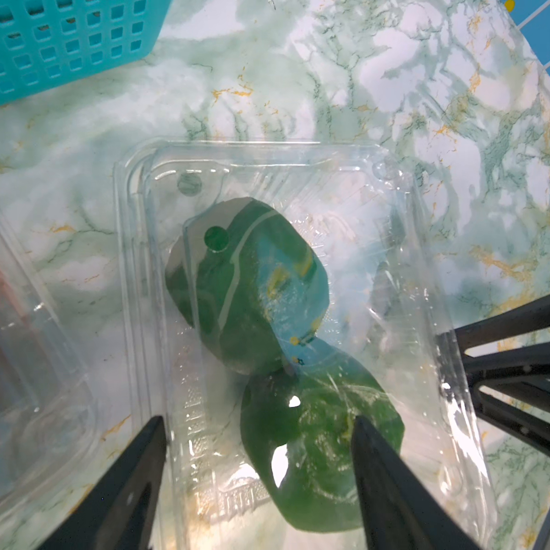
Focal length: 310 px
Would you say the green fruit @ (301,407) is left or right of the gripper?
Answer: Right.
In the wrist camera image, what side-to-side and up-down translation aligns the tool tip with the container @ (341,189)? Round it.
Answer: Right 6 cm, then up 3 cm.
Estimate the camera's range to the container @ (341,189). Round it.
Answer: Roughly 22 cm.
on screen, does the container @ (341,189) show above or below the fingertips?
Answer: Above.
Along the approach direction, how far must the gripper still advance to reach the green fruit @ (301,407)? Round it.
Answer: Roughly 2 cm.
